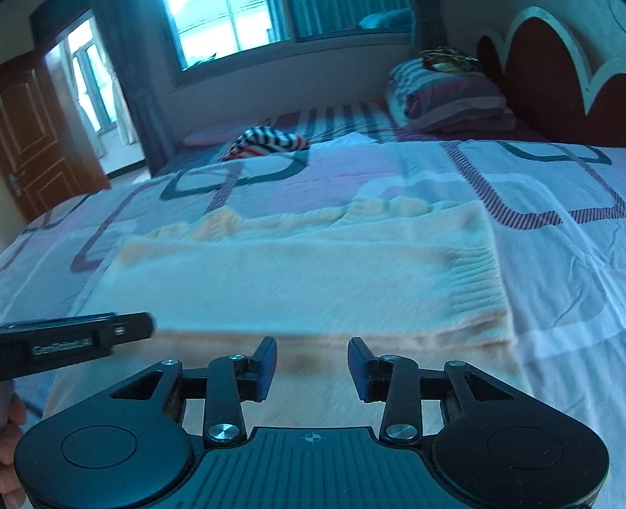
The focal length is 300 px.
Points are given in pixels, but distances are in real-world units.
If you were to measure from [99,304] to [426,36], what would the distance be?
200.5 cm

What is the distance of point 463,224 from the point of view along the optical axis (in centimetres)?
26.0

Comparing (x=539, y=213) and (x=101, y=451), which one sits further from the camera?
(x=539, y=213)

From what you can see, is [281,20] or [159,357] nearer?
[159,357]

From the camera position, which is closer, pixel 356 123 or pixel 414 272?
pixel 414 272

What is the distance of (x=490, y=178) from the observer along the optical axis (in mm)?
330

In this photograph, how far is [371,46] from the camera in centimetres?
153.7

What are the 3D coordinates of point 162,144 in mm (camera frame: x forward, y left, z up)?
(1855, 1062, 794)

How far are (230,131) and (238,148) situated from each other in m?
0.853

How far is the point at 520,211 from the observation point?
0.272m

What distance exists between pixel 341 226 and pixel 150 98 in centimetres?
211.7

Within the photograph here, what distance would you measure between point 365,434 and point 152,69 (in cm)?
236.9

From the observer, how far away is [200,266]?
0.926ft

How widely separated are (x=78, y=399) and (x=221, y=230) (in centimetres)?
23.4

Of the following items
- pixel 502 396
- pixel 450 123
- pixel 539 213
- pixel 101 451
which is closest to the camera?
pixel 101 451

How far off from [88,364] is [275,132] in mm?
941

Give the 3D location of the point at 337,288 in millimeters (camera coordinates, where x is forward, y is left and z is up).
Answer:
(227, -18, -25)

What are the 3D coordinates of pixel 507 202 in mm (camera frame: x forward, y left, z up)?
(288, -219, 62)

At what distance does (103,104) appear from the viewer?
319.6cm

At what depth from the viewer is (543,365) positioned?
0.148 m

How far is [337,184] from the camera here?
366 mm

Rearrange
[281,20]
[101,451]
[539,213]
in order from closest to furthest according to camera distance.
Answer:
1. [101,451]
2. [539,213]
3. [281,20]

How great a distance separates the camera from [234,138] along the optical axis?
1606mm
